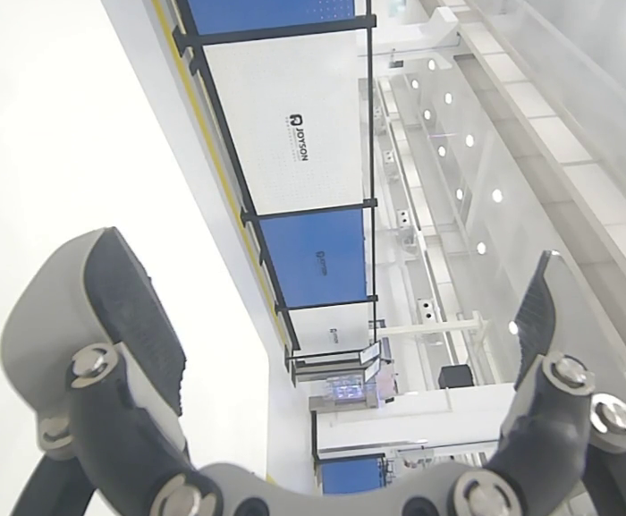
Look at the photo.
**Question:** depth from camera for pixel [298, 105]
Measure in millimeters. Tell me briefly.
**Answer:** 2365 millimeters.

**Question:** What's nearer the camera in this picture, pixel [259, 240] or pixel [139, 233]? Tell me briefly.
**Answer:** Pretty sure it's pixel [139, 233].

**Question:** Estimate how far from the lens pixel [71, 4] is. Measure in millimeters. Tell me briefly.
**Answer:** 363 millimeters or so.

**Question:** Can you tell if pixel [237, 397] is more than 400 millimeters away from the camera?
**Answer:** yes

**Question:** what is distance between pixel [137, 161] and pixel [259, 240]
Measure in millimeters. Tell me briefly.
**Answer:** Just about 2739 millimeters.

